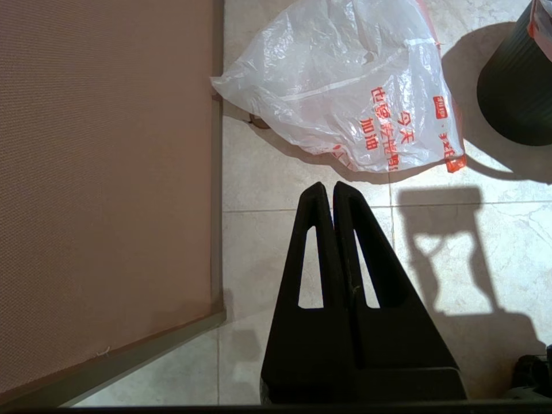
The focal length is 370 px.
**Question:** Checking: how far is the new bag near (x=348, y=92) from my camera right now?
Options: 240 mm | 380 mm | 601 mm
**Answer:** 601 mm

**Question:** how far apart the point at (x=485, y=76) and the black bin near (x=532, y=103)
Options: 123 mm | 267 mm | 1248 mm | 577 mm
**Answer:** 123 mm

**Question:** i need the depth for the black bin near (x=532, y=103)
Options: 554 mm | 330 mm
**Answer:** 554 mm

